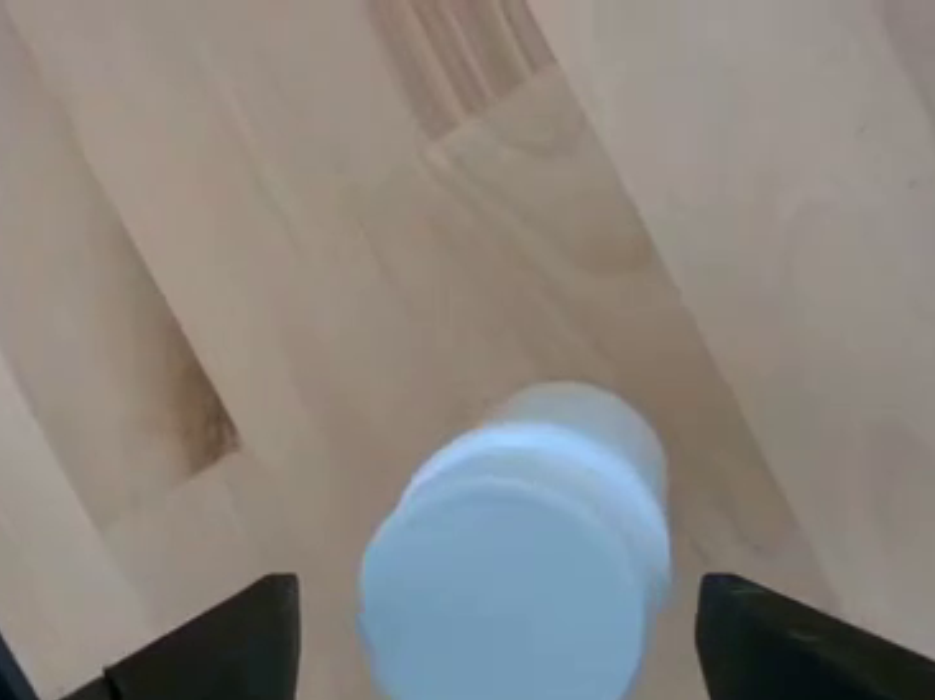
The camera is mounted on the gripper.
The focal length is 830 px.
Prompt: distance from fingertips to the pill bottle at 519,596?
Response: About 1.6 cm

